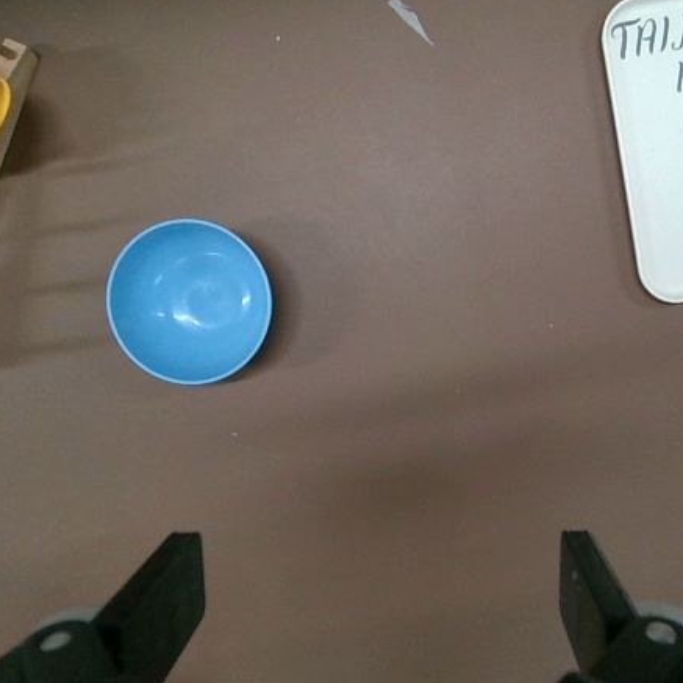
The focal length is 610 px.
### Would a 7 centimeters gap between the fingers be too small for the blue bowl at pixel (189, 293)?
(A) No
(B) Yes
(B) Yes

### Move the blue bowl at pixel (189, 293), not the camera: which way, horizontally, gets it centred in the image?
(A) right
(B) left
(A) right

